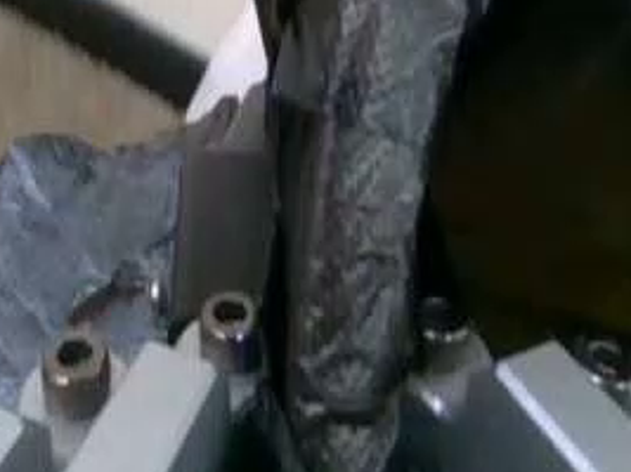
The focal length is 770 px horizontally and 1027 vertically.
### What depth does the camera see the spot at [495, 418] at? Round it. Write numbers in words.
nine centimetres

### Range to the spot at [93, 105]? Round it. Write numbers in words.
fifty-nine centimetres

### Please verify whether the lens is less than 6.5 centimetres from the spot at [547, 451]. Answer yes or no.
no

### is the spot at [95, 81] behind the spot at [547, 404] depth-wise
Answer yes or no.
yes

